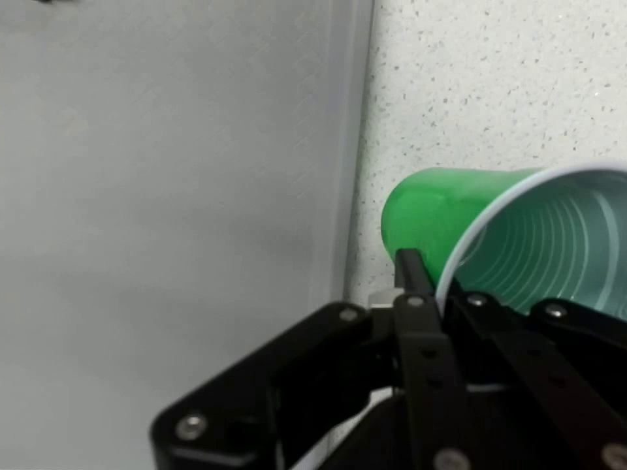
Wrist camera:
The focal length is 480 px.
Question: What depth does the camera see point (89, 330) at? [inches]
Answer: Its depth is about 12.4 inches.

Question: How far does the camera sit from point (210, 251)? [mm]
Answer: Looks like 298 millimetres.

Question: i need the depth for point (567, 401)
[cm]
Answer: About 8.3 centimetres from the camera.

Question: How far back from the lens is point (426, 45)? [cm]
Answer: I'd estimate 25.7 centimetres.

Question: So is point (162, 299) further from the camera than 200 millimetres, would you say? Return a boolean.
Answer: True

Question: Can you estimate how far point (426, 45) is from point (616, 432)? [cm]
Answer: roughly 22.8 centimetres

